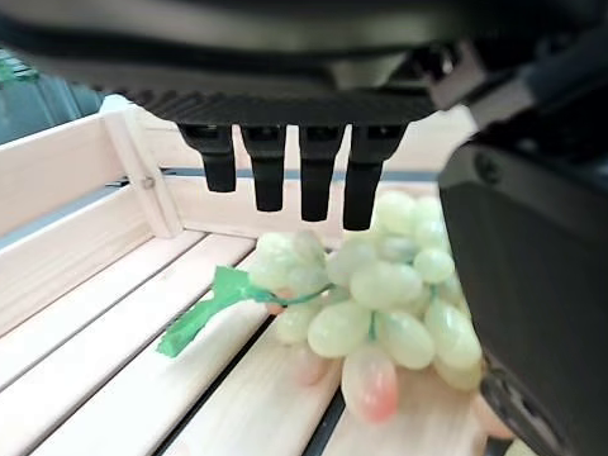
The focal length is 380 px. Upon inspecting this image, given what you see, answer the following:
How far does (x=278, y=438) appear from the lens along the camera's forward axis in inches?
6.80

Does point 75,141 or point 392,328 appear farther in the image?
point 75,141

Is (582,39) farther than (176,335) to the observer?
No

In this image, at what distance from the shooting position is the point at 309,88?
2.44 inches

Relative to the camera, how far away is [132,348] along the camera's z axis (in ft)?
0.795

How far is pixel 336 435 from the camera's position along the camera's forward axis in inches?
6.74

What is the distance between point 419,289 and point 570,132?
0.417 ft

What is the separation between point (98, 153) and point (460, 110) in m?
0.295

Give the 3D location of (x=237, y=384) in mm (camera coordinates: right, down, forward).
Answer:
(-36, 84, 203)

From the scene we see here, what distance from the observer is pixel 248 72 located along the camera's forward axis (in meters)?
0.059

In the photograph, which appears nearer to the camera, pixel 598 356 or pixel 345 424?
pixel 598 356

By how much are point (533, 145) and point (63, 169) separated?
352 millimetres

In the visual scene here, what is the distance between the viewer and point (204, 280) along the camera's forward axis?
0.300 m

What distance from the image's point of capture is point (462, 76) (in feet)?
0.200

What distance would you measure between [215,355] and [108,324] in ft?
0.324

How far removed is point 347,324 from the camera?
0.580 ft

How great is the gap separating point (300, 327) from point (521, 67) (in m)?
0.163

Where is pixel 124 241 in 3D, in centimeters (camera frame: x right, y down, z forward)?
(-16.9, 1.2, 35.6)

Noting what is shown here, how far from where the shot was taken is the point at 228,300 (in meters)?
0.218

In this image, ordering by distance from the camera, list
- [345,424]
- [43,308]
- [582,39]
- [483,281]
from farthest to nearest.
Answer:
1. [43,308]
2. [345,424]
3. [483,281]
4. [582,39]

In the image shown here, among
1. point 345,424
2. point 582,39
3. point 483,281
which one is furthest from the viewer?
point 345,424

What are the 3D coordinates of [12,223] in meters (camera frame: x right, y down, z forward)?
(-0.224, -0.004, 0.288)

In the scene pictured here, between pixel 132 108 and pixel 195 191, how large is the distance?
9.1 centimetres
